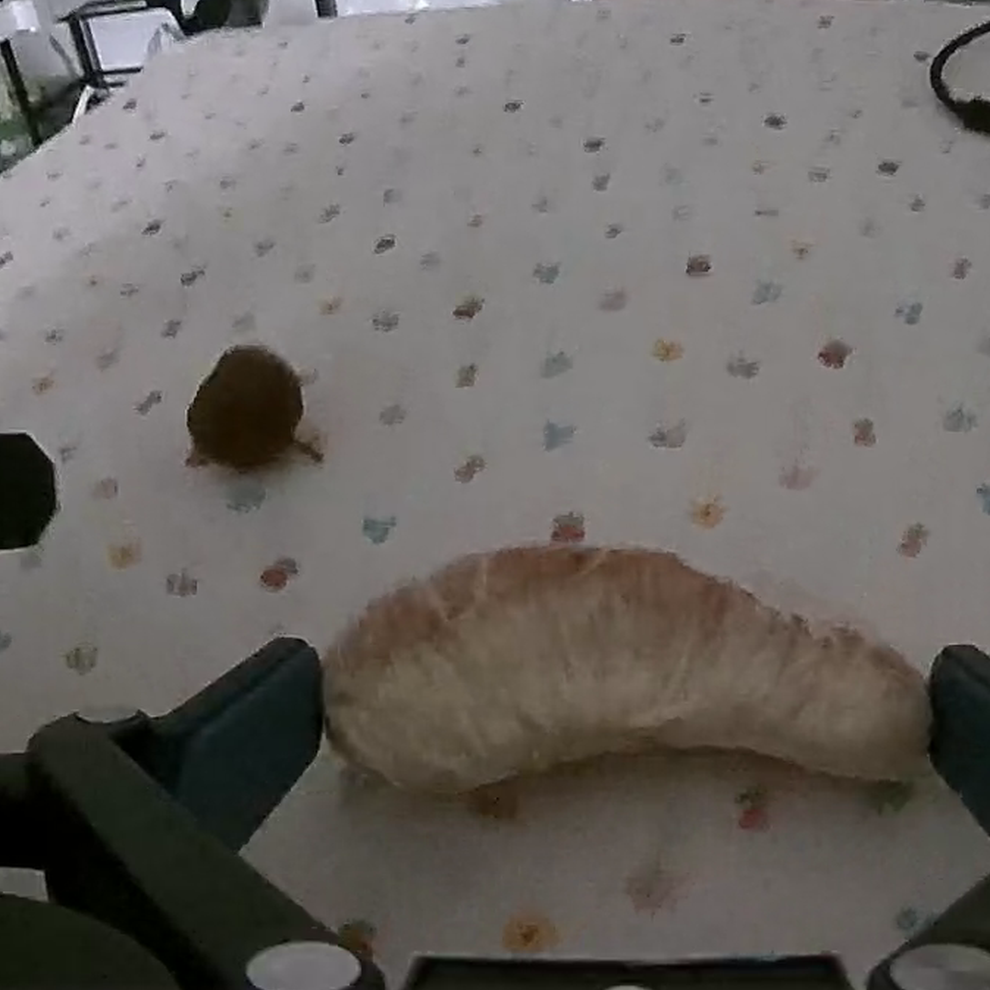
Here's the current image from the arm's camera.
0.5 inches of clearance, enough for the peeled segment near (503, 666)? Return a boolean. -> False
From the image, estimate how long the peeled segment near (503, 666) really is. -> 2.8 inches.
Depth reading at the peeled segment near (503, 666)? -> 5.1 inches.
